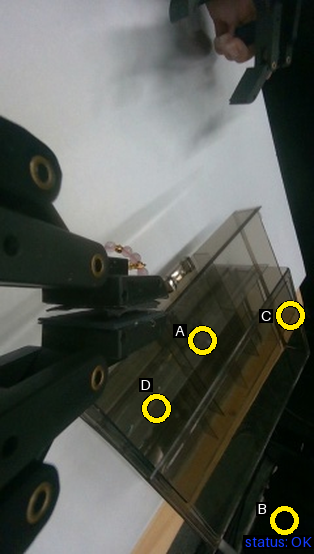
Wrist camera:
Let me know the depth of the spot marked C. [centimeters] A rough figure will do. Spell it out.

thirty-three centimetres

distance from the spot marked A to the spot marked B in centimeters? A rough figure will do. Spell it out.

two hundred nine centimetres

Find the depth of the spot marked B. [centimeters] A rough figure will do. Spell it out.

one hundred sixty-six centimetres

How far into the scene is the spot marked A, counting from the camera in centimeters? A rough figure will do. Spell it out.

twenty-six centimetres

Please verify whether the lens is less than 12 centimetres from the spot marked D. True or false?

false

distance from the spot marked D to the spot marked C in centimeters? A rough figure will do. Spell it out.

twenty centimetres

